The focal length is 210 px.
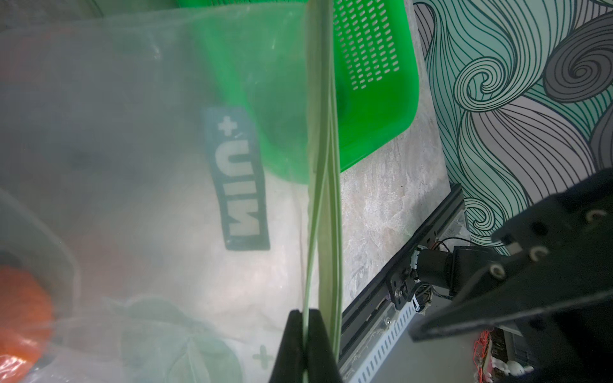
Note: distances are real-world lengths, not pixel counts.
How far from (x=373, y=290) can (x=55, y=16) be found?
1.520ft

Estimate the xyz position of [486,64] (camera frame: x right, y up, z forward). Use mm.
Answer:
(415, 278, 485)

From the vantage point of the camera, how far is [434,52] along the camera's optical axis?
1.777 ft

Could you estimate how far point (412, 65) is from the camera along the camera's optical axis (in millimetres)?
274

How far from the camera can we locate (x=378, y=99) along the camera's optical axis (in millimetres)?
301

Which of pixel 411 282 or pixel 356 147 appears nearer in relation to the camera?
pixel 356 147

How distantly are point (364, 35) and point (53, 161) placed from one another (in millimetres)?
349

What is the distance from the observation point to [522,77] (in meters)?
0.45

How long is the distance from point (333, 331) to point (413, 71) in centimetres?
30.1

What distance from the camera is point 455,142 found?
1.919 feet

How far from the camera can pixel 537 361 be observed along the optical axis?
0.11 m

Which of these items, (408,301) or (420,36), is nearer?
(408,301)

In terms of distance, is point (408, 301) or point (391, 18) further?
point (408, 301)

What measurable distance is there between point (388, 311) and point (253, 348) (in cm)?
25.7

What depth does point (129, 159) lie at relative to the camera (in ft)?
0.59

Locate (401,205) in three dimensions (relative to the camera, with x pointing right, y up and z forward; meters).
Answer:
(0.195, -0.018, 0.424)

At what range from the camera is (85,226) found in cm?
16.3
